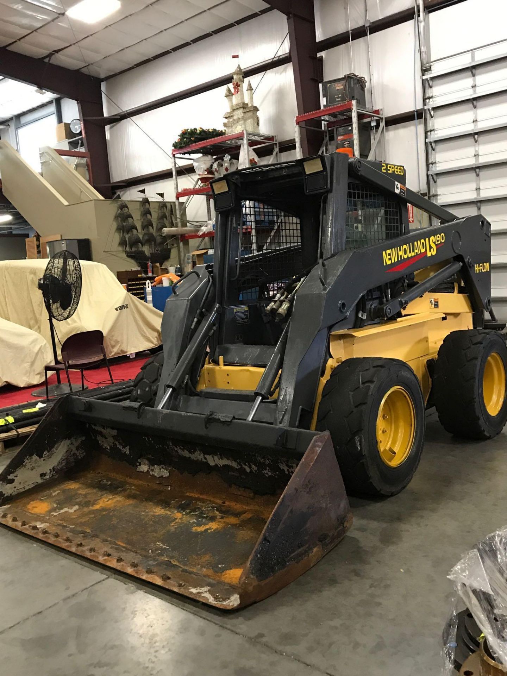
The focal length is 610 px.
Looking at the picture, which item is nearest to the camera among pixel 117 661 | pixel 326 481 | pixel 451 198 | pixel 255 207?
pixel 117 661

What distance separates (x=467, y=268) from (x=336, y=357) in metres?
2.02

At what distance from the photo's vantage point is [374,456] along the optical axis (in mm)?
3232

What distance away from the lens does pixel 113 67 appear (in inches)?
558

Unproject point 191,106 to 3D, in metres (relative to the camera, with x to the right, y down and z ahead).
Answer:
(-1.33, -4.94, 12.95)

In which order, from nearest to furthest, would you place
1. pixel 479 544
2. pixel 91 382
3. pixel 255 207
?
1. pixel 479 544
2. pixel 255 207
3. pixel 91 382

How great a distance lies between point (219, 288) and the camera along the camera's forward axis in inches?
167

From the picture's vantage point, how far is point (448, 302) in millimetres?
5027

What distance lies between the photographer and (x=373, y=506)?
344cm

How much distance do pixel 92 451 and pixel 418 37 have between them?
8211 millimetres

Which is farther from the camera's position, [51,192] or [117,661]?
[51,192]

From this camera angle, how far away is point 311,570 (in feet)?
9.19

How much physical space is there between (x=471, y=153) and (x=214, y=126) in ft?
18.4

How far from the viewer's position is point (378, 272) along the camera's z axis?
3.88 meters

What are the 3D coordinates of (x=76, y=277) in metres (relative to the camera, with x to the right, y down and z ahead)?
(-1.74, -0.59, 5.97)

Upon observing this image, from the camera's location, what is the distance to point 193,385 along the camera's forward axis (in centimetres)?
400

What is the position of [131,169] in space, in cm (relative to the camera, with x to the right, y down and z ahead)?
(-295, -409, 1466)

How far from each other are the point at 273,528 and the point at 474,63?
814 centimetres

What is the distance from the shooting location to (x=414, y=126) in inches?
376

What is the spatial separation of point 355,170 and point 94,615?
9.50 ft

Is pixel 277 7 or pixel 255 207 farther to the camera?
pixel 277 7

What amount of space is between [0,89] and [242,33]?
7.20 metres

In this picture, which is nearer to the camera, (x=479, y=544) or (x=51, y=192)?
(x=479, y=544)
